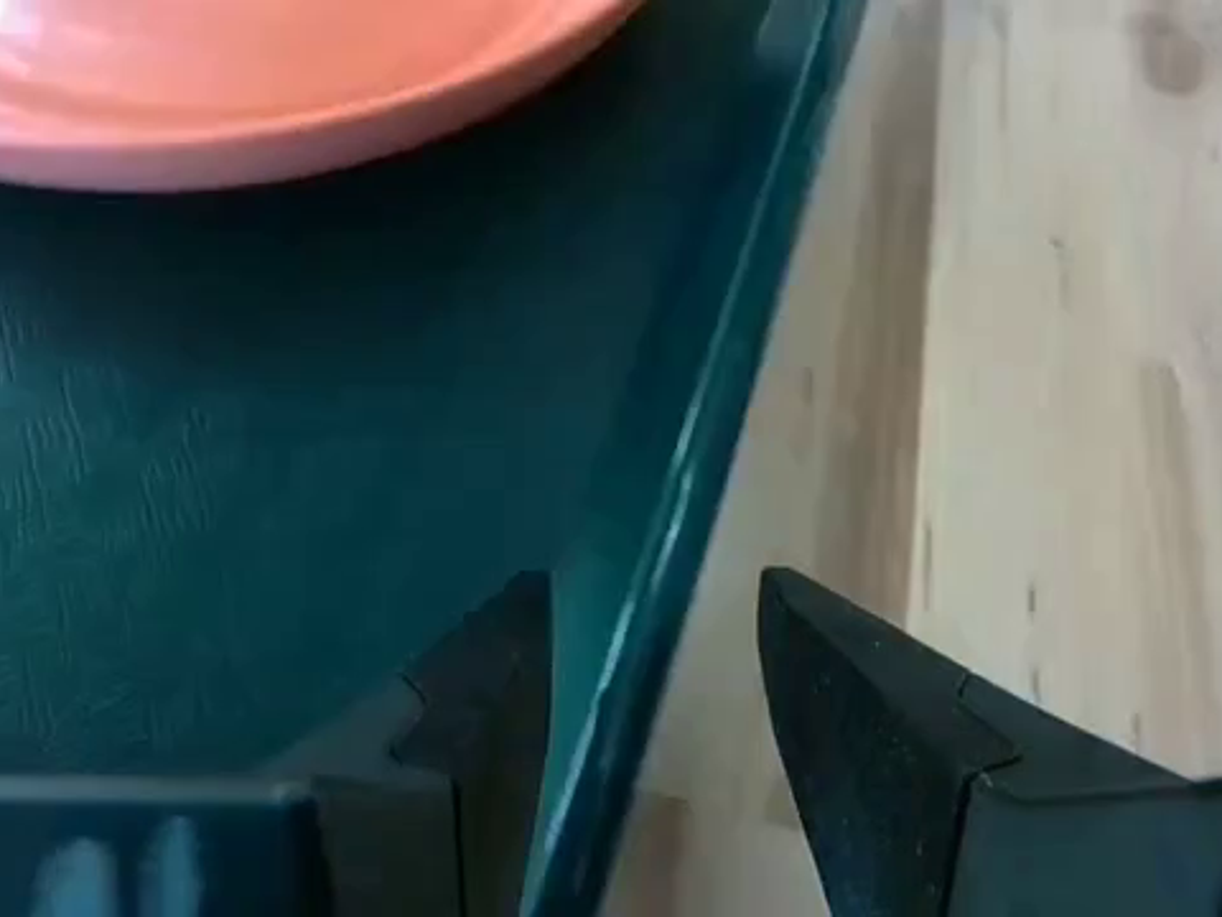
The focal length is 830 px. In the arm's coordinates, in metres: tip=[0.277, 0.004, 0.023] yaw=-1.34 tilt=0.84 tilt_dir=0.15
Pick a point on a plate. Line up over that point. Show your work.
Plate: pixel (57, 92)
Going straight down, the gripper lands at: (634, 673)
Error right in the image ≈ -0.125 m
Error up in the image ≈ 0.120 m
Image right, in the arm's axes = (cos(yaw), sin(yaw)) = (cos(-1.34), sin(-1.34)) = (0.229, -0.973)
Image up, in the arm's axes = (-sin(yaw), cos(yaw)) = (0.973, 0.229)
Move = error right × image right + error up × image up = -0.125 × (0.229, -0.973) + 0.120 × (0.973, 0.229) = (0.088, 0.149) m
New position = tip + move = (0.277, 0.004) + (0.088, 0.149) = (0.365, 0.153) m
Length of the move = √(0.088² + 0.149²) = 0.173 m
Lined up to begin with (within 0.02 m)? 0.173 ≥ 0.02, so no
